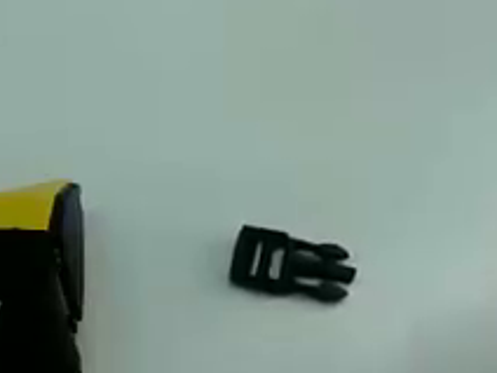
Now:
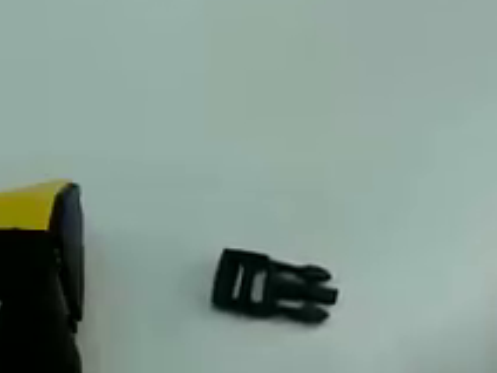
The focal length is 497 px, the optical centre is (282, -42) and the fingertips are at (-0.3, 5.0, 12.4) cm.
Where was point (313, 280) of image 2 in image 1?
[330, 258]
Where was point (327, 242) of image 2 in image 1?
[342, 222]
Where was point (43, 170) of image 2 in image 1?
[45, 163]
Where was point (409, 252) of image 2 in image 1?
[421, 234]
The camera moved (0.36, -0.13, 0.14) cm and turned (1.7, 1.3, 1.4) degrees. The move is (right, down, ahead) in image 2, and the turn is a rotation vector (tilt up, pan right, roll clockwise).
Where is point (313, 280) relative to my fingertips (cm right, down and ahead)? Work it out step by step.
Same point in image 1: (330, 258)
Lens distortion: too large to triangulate
Depth by eye ≈ 11.1 cm
Right of the camera ≈ 0.8 cm
Down from the camera ≈ 8.5 cm
Offset = (right, down, depth) − fingertips = (0.8, 8.5, 11.1) − (-0.3, 5.0, 12.4) = (1.1, 3.5, -1.3) cm
Would closing now pinch that exact spot? no
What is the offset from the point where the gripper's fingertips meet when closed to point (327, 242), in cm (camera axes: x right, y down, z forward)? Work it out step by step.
Same point in image 1: (342, 222)
Lens distortion: too large to triangulate
Depth by eye ≈ 13.1 cm
Right of the camera ≈ 1.3 cm
Down from the camera ≈ 8.5 cm
Offset = (right, down, depth) − fingertips = (1.3, 8.5, 13.1) − (-0.3, 5.0, 12.4) = (1.6, 3.5, 0.7) cm
Would closing now pinch that exact spot? no
